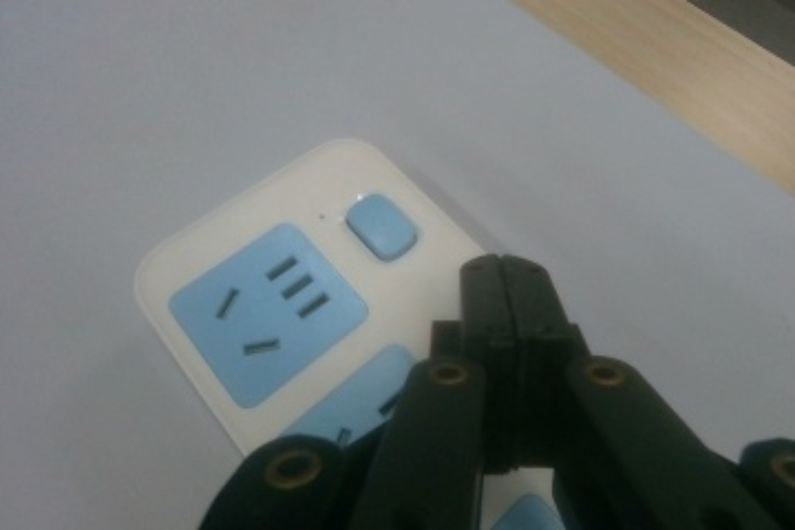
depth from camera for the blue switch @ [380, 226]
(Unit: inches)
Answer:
About 4.8 inches.
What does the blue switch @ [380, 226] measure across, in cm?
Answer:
About 1.2 centimeters.
